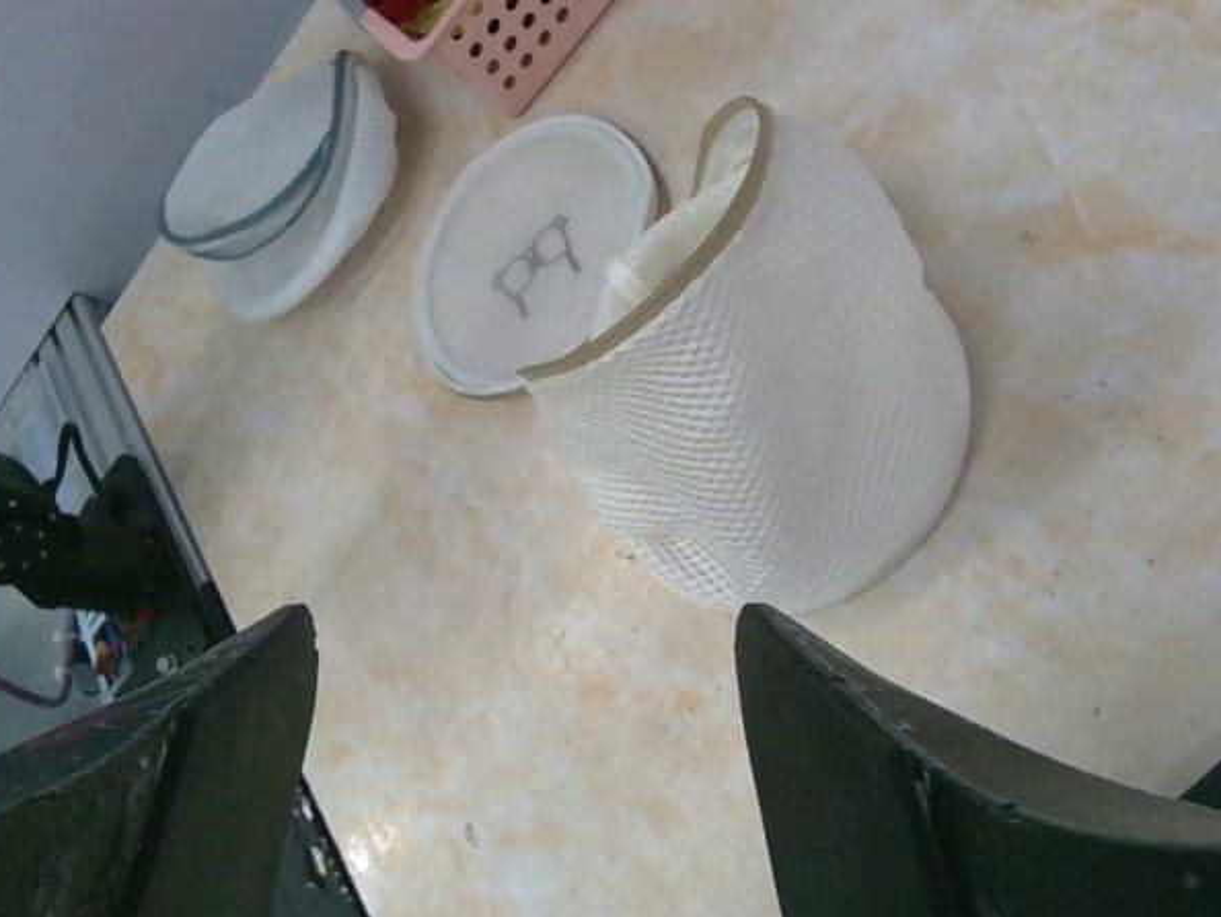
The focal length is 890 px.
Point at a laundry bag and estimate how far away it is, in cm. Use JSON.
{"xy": [757, 401], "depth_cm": 28.7}
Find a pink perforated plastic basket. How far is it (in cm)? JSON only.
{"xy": [502, 42], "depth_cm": 47.4}
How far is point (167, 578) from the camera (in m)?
0.602
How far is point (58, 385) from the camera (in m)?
0.760
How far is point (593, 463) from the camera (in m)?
0.351
